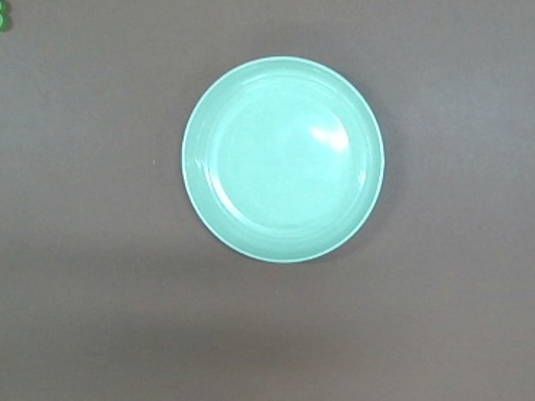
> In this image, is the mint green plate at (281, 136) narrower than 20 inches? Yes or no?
yes
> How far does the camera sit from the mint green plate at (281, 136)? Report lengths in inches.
22.0
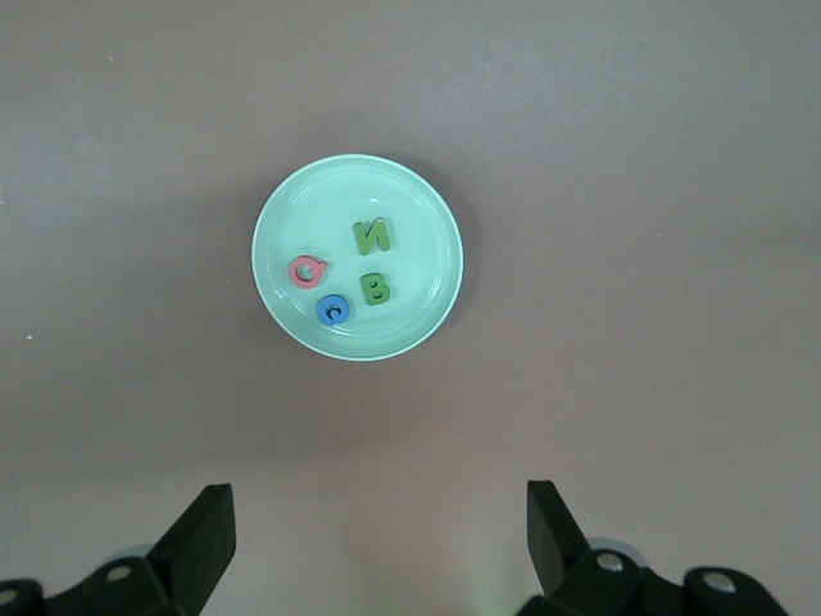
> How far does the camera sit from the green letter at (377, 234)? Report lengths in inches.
18.7
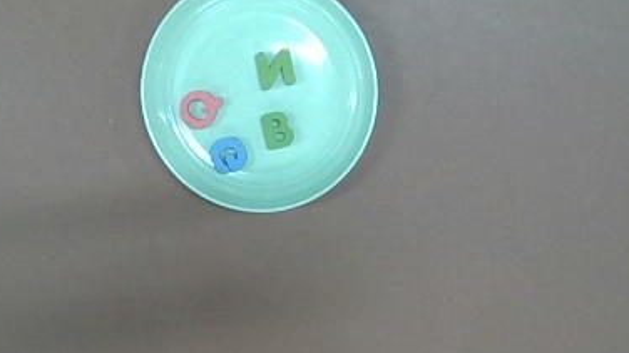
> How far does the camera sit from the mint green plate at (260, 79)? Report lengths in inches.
21.8
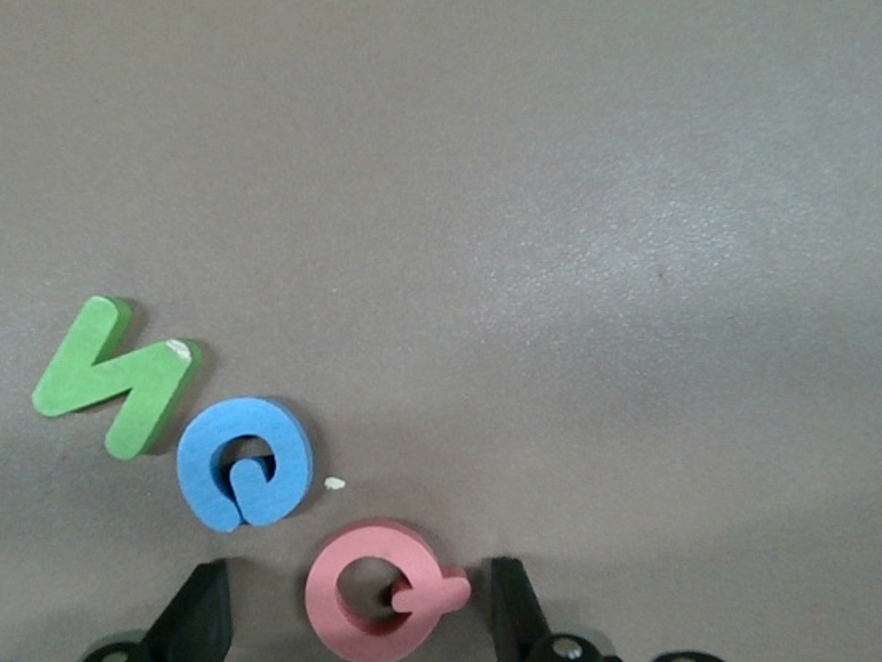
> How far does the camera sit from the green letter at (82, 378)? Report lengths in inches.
5.7
